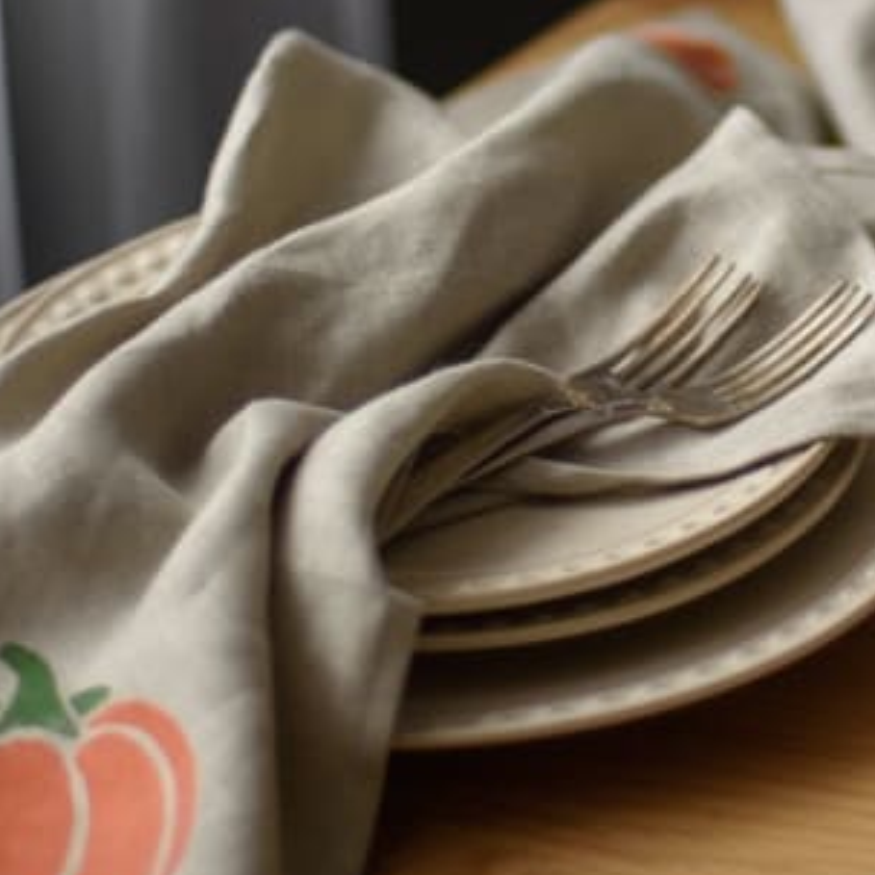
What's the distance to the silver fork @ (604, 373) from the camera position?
The camera is 109.5 centimeters from the silver fork @ (604, 373).
